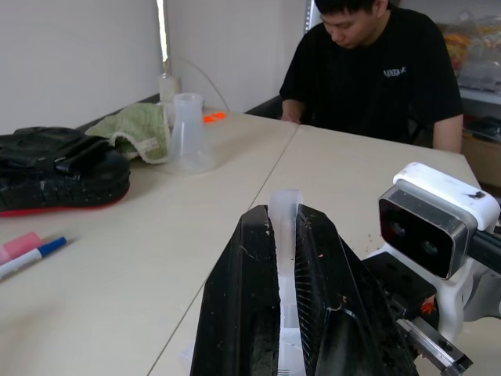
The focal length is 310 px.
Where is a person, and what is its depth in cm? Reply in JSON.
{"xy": [375, 63], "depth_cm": 90.2}
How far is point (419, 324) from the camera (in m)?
0.154
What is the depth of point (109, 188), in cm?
44.7
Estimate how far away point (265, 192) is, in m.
0.525
